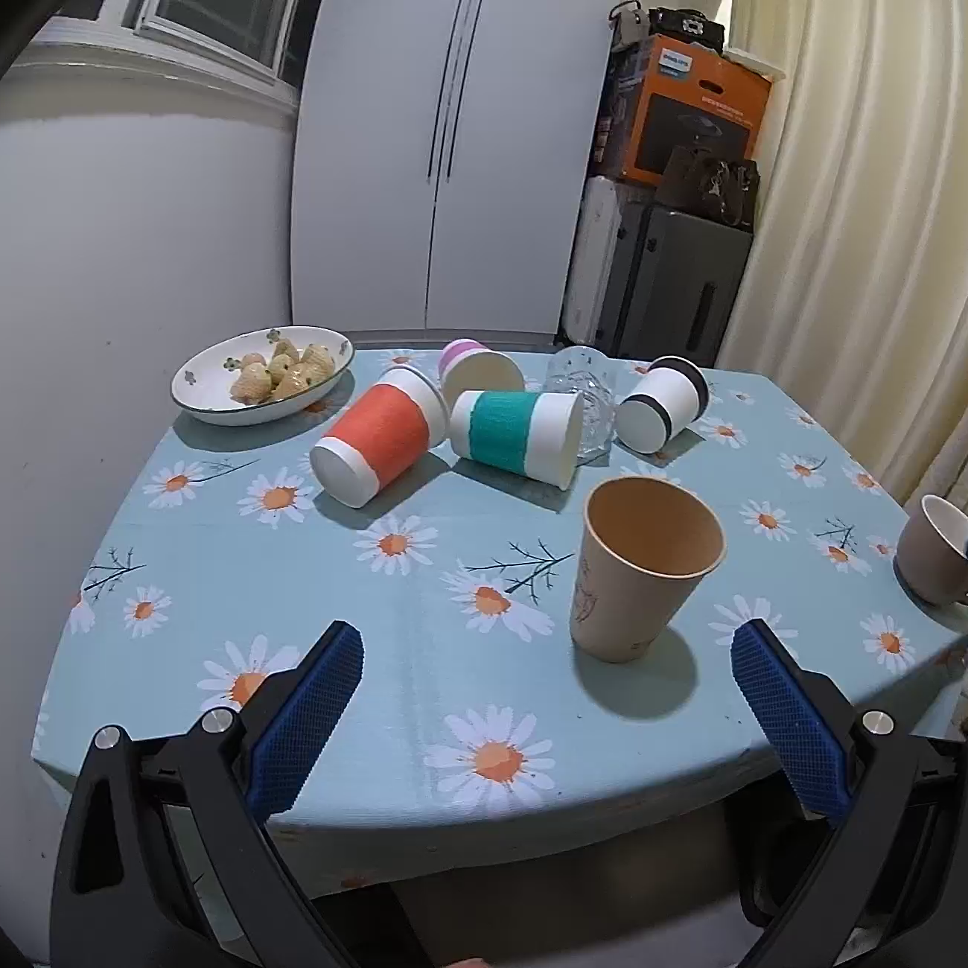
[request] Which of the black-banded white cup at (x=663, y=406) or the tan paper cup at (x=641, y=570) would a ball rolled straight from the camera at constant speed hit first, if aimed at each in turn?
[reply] the tan paper cup
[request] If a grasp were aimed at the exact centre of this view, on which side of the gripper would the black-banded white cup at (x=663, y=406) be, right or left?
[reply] right
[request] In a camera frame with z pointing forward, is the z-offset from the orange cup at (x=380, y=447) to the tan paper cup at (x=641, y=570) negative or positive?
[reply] negative
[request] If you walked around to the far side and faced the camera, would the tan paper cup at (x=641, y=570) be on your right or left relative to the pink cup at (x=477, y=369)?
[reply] left
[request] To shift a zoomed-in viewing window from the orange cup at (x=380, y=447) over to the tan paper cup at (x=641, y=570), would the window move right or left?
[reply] right
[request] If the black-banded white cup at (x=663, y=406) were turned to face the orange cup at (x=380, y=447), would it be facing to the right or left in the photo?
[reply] left
